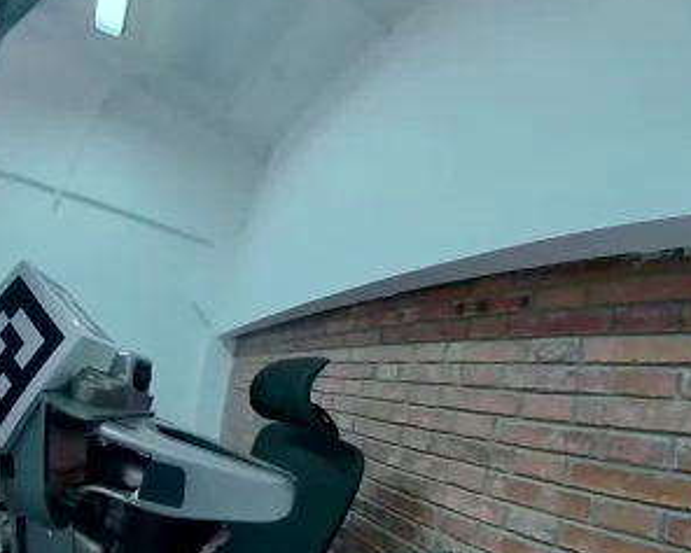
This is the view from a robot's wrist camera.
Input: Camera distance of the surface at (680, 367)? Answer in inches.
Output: Around 15.7 inches.
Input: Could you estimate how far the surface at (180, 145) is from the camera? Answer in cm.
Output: Around 311.1 centimeters.
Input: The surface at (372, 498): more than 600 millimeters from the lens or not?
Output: Yep.
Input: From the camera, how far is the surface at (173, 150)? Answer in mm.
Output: Around 3071 millimeters.
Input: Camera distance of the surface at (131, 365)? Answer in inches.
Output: Around 8.7 inches.
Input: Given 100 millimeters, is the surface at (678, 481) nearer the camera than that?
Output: Nope.
